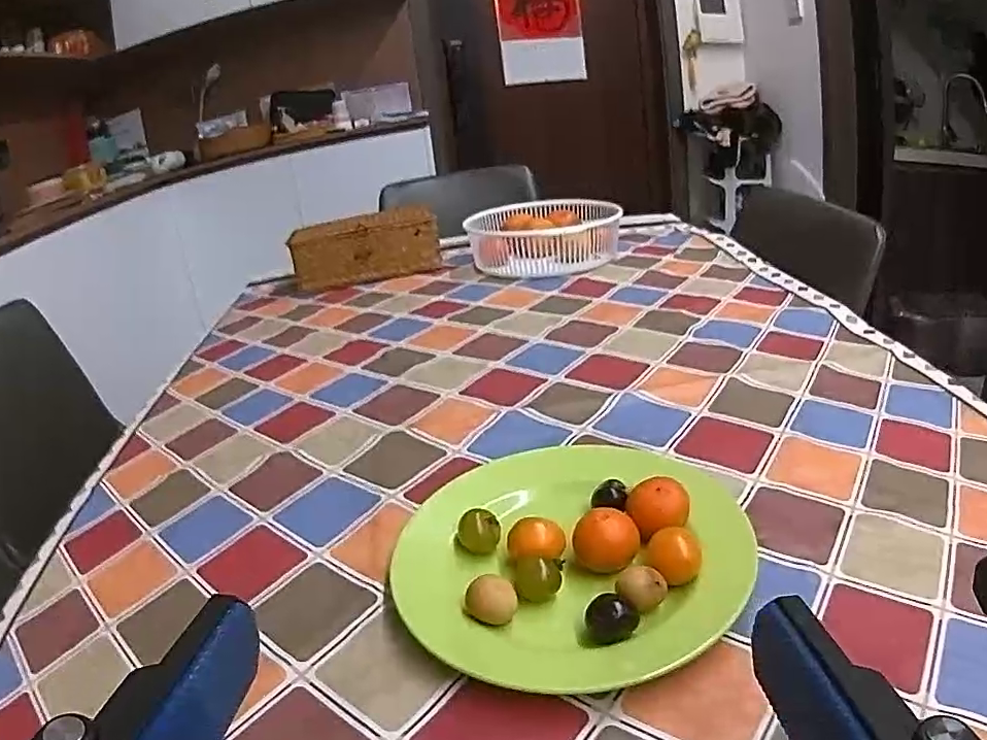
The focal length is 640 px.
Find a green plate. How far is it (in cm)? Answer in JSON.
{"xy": [543, 651], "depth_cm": 31.1}
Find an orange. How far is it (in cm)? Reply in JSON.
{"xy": [606, 535], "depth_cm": 35.4}
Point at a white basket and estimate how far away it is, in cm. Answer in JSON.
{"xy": [549, 251], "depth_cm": 94.6}
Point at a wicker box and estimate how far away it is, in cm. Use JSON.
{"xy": [371, 246], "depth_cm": 100.0}
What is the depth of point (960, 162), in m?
1.760
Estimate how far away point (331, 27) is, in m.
1.852
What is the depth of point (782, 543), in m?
0.372
